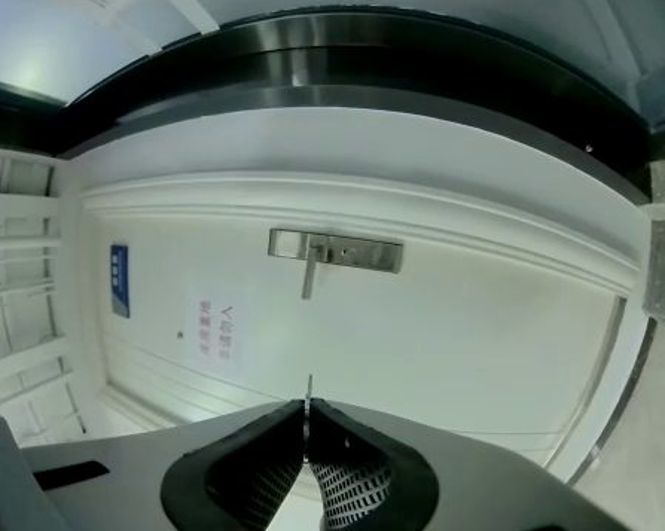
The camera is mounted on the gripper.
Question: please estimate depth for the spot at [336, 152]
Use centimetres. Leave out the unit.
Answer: 50.5

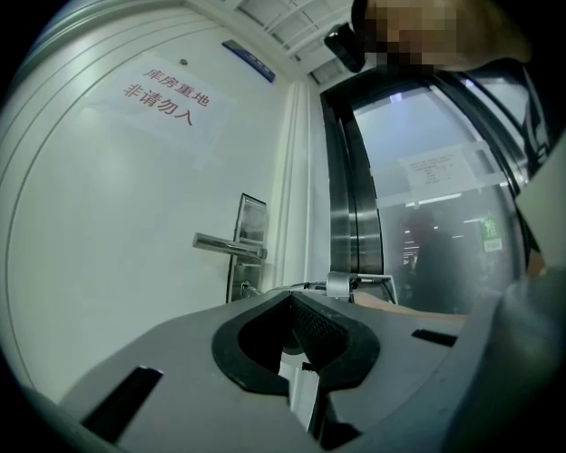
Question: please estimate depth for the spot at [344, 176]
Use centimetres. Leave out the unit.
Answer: 58.8

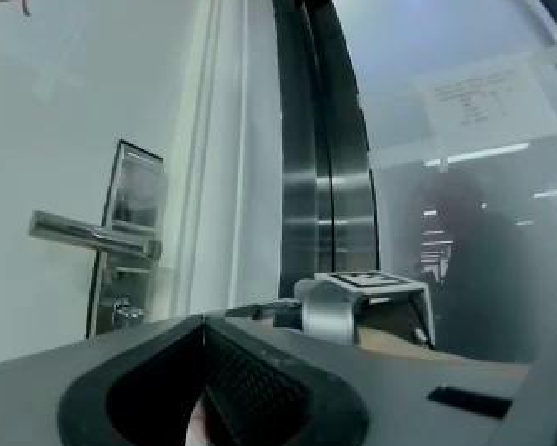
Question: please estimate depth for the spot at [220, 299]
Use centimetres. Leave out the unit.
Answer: 32.8

